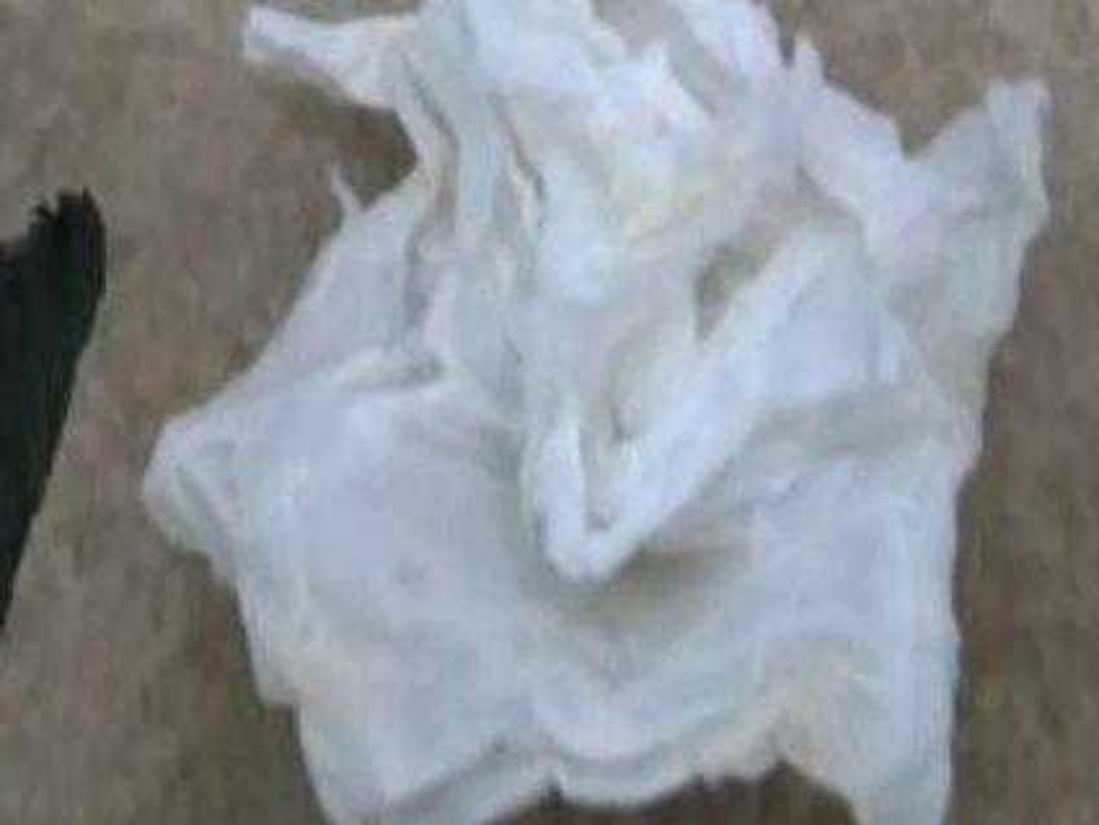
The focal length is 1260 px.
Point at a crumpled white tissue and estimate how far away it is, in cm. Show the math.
Pixel: (608, 407)
Opposite edges: (263, 348), (972, 469)
Span in the image = sqrt((972 - 263)^2 + (469 - 348)^2) = 719 px
Actual span ≈ 8.2 cm
Distance = focal length * actual span / span in the image = 1260 * 8.2 / 719 = 14.4 cm
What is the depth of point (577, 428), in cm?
13.1
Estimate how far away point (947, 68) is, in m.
0.180
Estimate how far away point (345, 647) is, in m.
0.118
